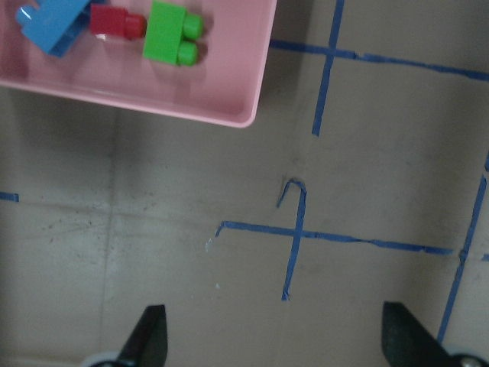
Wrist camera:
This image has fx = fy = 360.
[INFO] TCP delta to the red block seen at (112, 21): 16.0 centimetres to the left, 21.1 centimetres up, 25.7 centimetres forward
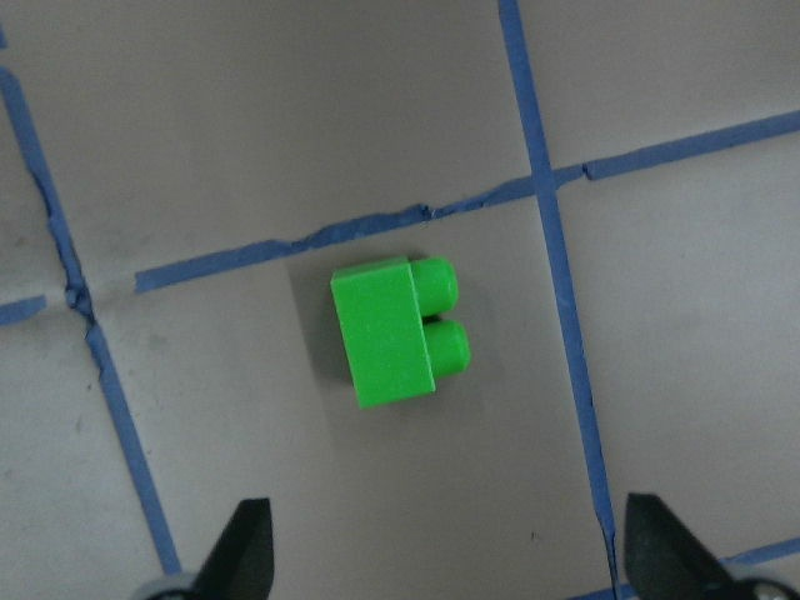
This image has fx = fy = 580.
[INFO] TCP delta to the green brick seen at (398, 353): 1.4 centimetres to the left, 2.0 centimetres up, 11.4 centimetres forward
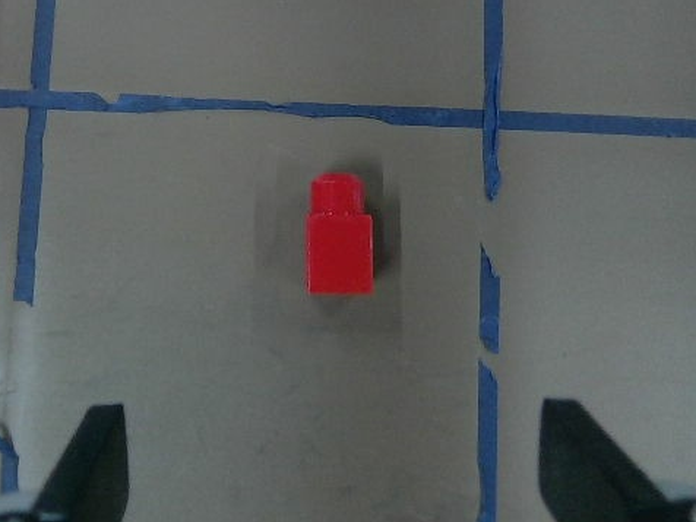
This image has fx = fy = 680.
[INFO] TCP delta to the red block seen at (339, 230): 1.6 centimetres to the right, 1.3 centimetres up, 16.1 centimetres forward
